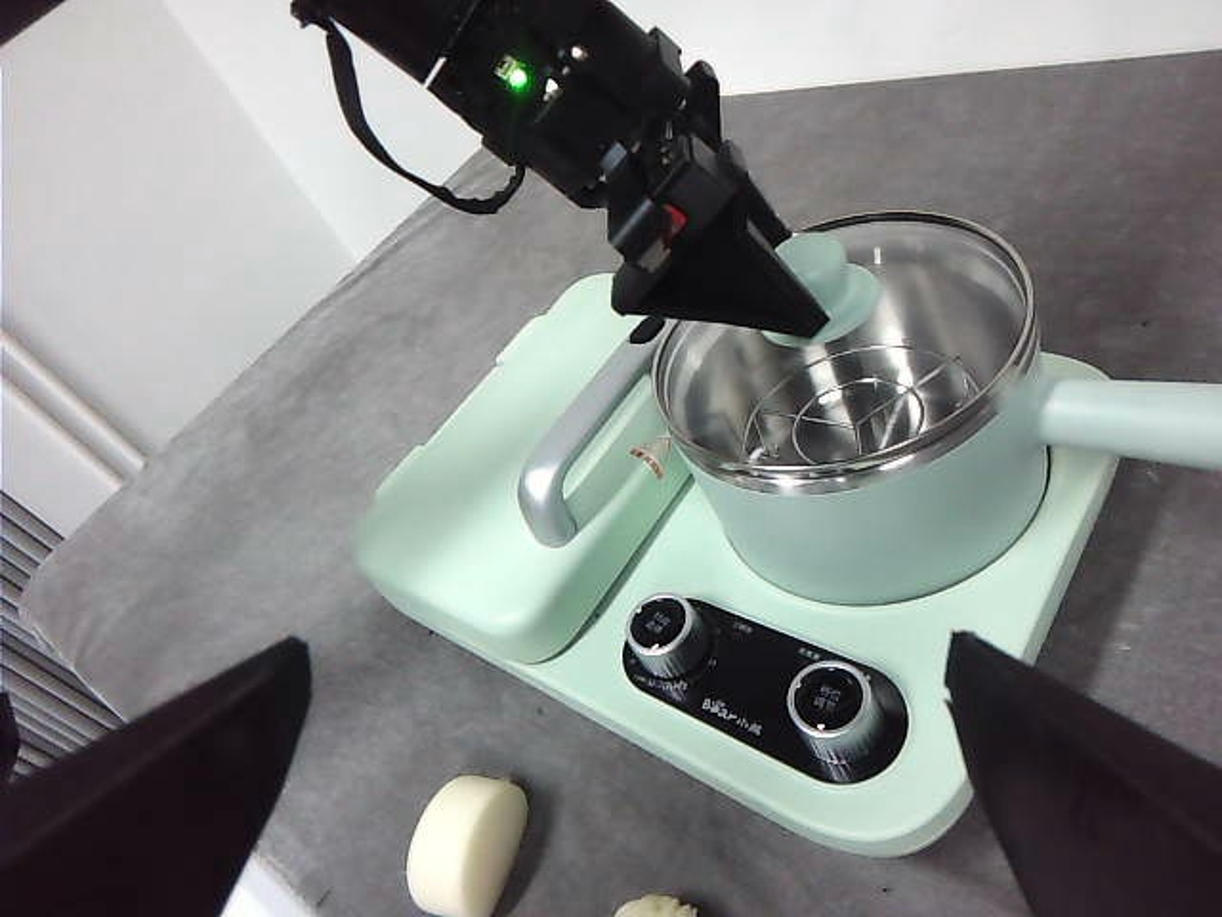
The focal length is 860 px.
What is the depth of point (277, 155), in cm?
153.0
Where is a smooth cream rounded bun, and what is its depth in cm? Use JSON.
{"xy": [468, 830], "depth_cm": 39.5}
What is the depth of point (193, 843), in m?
0.096
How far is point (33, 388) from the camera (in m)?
1.358
